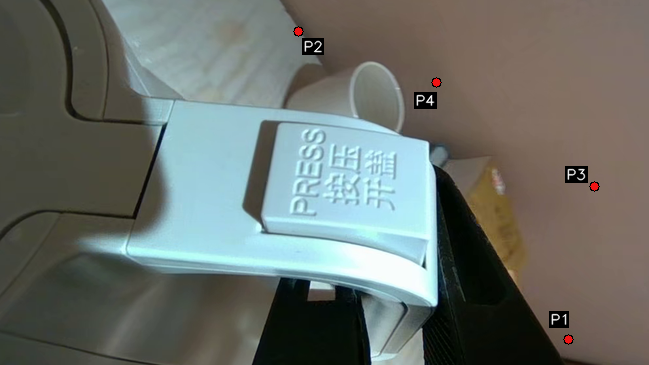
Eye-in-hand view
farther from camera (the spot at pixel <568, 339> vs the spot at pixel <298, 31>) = the spot at pixel <568, 339>
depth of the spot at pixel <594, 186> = 0.423 m
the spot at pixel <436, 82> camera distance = 0.427 m
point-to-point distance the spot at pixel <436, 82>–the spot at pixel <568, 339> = 0.514 m
